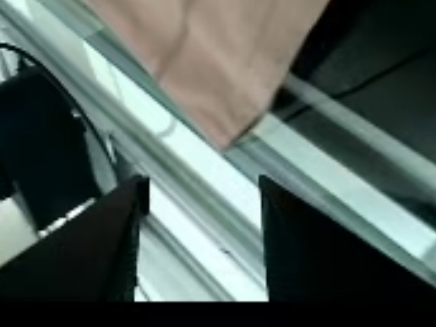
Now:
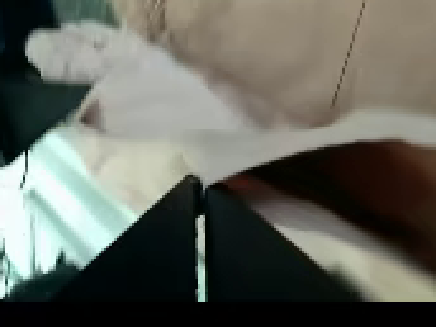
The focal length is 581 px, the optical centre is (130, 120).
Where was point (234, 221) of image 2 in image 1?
on the gripper
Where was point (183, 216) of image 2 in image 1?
on the gripper
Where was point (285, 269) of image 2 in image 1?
on the gripper
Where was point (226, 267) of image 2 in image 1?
on the gripper
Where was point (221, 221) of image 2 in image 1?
on the gripper
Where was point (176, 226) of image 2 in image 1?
on the gripper
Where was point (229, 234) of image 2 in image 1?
on the gripper
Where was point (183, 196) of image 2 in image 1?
on the gripper
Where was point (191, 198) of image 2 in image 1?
on the gripper
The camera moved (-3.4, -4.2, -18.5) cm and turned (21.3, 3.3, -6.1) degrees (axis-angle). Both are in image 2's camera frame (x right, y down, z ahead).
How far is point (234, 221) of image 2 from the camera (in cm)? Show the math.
In image 1: it moves with the camera, so can't triangulate
Estimated depth ~ 13.1 cm
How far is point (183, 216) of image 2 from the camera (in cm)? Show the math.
In image 1: it moves with the camera, so can't triangulate
Estimated depth ~ 13.4 cm
